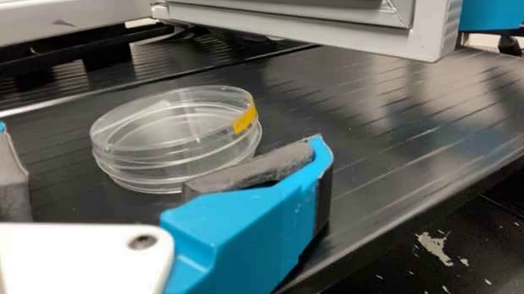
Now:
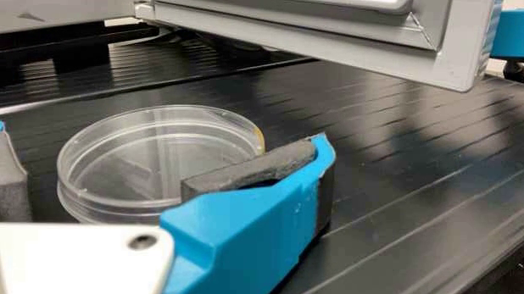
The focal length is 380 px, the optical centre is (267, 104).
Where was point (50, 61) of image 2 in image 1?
[80, 61]
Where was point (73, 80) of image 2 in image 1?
[101, 77]
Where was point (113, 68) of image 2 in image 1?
[135, 64]
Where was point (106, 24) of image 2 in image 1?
[127, 26]
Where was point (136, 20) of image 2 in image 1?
[154, 21]
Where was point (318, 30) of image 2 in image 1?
[310, 18]
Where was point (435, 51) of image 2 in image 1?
[407, 28]
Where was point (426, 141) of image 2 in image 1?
[409, 109]
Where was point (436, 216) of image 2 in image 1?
[406, 166]
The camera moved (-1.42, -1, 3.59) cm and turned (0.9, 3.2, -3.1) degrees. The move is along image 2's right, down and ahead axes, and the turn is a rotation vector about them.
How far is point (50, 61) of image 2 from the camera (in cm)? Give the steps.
Match in image 1: (80, 61)
Lens distortion: small
Corrected for the turn = (80, 61) rotated by (-0.9, -3.2, 3.1) degrees = (56, 55)
Disparity in x = 56 - 50 = 6 px, too small to triangulate
Depth by eye ≈ 37.8 cm
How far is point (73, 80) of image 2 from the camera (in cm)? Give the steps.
Match in image 1: (101, 77)
Lens distortion: small
Corrected for the turn = (101, 77) rotated by (-0.9, -3.2, 3.1) degrees = (77, 73)
Disparity in y = 73 - 80 = -7 px, too small to triangulate
Depth by eye ≈ 32.6 cm
